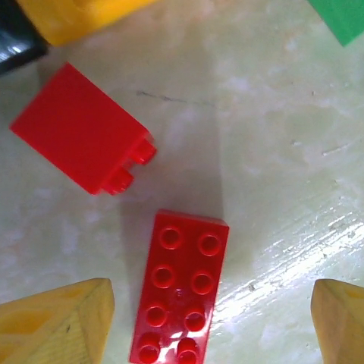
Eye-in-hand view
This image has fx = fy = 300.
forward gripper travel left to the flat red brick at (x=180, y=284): 1.8 cm
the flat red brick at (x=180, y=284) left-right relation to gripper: left
